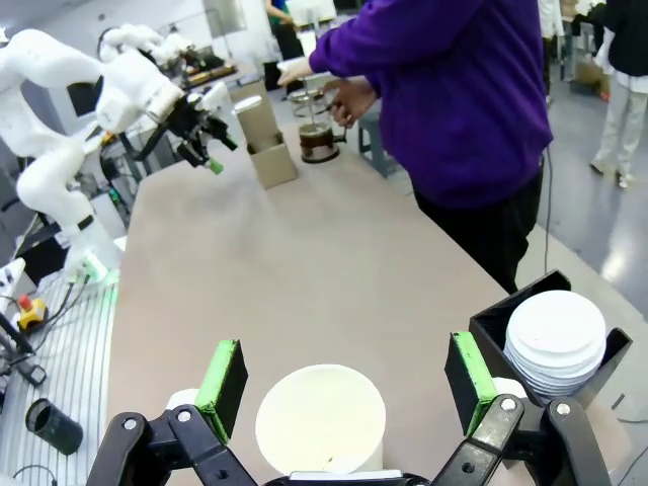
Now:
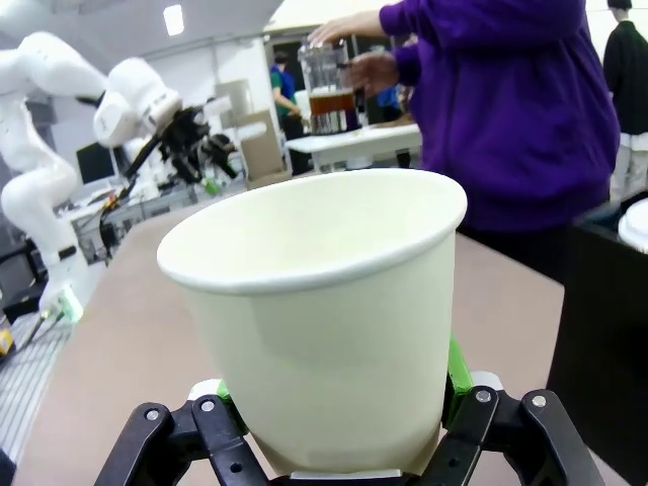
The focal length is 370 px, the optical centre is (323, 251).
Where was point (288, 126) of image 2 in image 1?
[280, 33]
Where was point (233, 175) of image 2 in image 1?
[233, 147]
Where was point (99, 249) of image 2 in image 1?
[102, 182]
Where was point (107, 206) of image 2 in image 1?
[106, 140]
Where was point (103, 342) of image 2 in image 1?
[145, 323]
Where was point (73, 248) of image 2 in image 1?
[90, 217]
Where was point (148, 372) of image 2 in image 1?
[189, 352]
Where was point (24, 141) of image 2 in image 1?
[29, 131]
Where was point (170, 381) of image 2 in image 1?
[208, 360]
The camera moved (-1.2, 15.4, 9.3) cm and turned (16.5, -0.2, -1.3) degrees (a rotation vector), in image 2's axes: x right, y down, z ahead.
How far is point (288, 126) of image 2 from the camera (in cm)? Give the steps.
Same point in image 1: (280, 33)
Lens distortion: too large to triangulate
Depth ≈ 459.2 cm
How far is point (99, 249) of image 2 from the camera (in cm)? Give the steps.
Same point in image 1: (102, 182)
Lens distortion: too large to triangulate
Depth ≈ 223.3 cm
